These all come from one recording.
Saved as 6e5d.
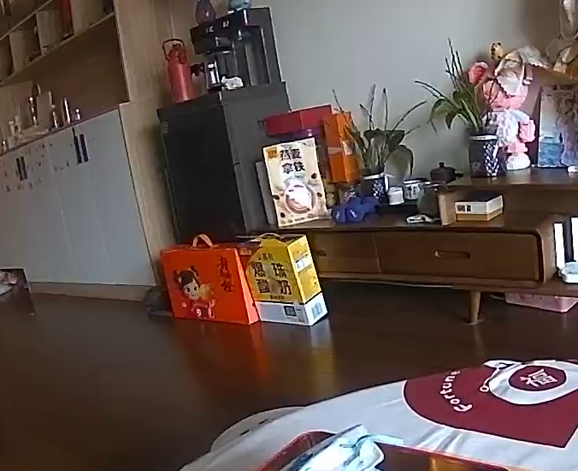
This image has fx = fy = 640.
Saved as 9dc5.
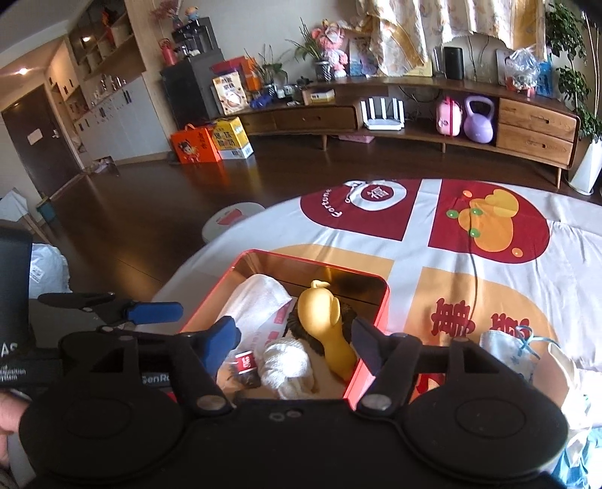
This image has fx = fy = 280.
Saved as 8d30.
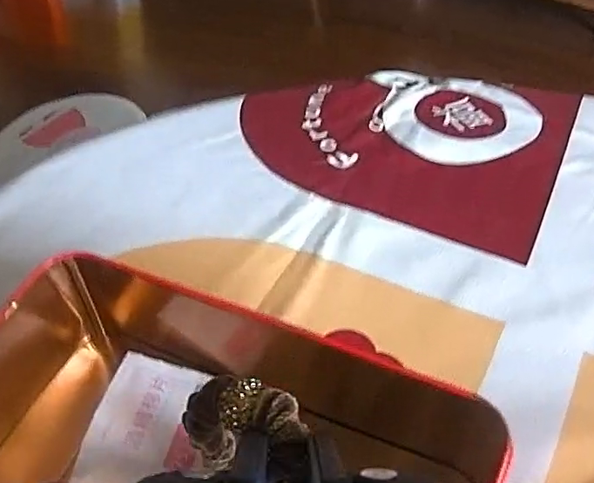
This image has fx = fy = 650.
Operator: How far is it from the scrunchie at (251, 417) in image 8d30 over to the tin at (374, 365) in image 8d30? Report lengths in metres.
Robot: 0.07
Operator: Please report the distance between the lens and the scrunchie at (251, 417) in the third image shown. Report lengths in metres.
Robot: 0.14
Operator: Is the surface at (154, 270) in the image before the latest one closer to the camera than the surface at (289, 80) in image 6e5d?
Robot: Yes
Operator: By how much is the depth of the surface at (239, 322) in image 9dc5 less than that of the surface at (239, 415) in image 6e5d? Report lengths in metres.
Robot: 1.50
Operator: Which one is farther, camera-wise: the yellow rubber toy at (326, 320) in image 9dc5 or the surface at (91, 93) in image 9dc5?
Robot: surface at (91, 93) in image 9dc5
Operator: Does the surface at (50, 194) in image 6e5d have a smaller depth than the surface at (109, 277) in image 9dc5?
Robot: No
